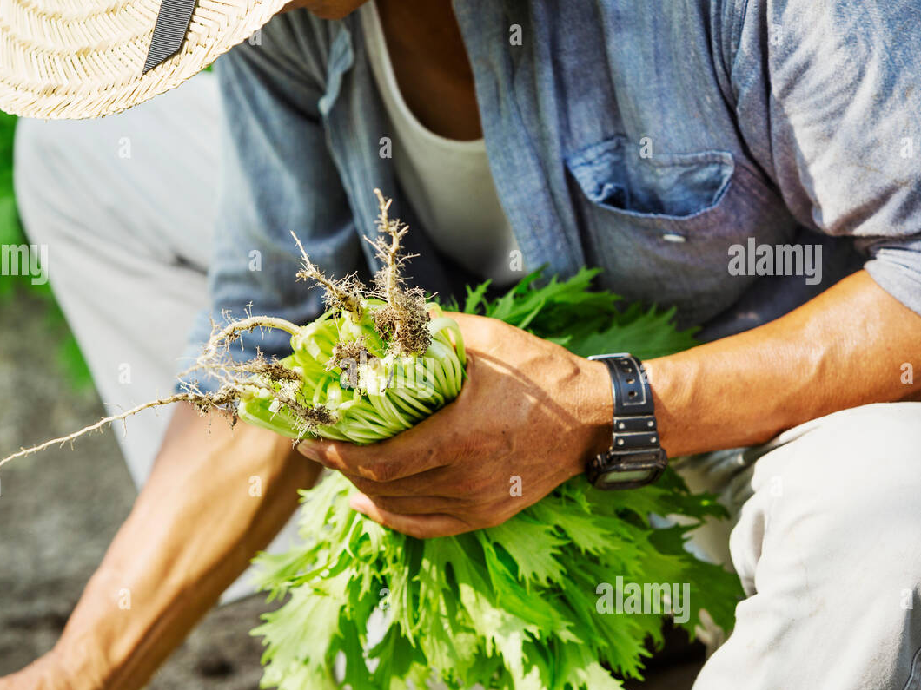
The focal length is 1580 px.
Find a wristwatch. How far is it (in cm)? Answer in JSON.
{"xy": [628, 430], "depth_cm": 80.2}
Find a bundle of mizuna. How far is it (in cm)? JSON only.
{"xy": [480, 575], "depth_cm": 84.3}
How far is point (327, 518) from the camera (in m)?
0.88
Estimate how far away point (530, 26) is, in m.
0.85
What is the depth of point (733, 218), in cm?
85.5
